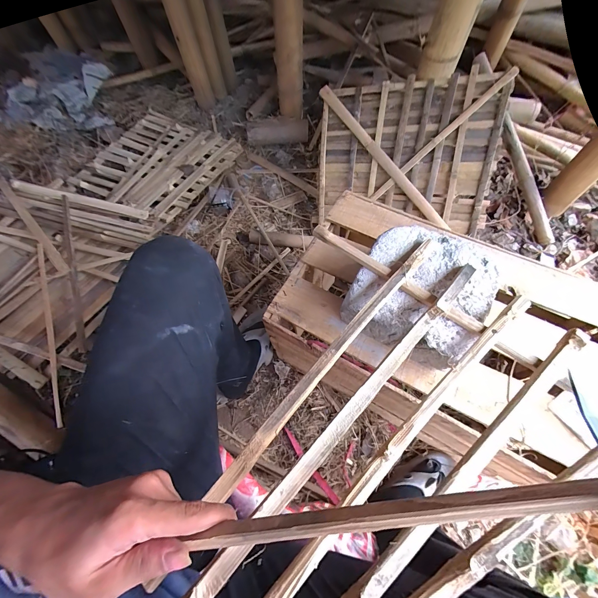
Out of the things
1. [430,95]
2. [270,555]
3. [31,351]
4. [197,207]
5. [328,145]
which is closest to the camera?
[270,555]

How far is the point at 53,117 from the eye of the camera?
3.989 ft

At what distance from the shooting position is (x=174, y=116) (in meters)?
1.28

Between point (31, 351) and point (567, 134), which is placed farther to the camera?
point (567, 134)

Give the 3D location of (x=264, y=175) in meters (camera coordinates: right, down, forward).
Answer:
(-0.142, -0.505, 1.097)

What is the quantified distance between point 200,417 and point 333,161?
877 millimetres

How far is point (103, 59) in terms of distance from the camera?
1.42 metres

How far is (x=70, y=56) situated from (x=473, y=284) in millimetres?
2050

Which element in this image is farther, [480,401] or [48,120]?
[48,120]

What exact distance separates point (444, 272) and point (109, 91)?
192.8 cm

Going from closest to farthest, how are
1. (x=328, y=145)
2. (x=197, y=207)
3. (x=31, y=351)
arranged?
1. (x=31, y=351)
2. (x=328, y=145)
3. (x=197, y=207)

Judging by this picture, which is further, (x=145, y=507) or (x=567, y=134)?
(x=567, y=134)

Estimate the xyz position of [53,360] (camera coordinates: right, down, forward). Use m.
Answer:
(-0.611, 0.153, 0.665)

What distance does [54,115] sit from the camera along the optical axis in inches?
48.07

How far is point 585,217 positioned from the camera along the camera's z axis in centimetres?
98.7

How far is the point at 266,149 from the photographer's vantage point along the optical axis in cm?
121.7

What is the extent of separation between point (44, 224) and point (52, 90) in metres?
1.01

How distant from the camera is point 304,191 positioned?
1.08 m

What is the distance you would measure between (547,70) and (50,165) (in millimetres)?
2185

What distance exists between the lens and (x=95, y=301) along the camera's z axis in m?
0.76

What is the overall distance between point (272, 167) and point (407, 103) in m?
0.55

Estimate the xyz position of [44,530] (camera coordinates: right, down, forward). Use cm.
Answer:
(-17.7, 16.1, 18.7)

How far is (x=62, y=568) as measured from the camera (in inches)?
6.71
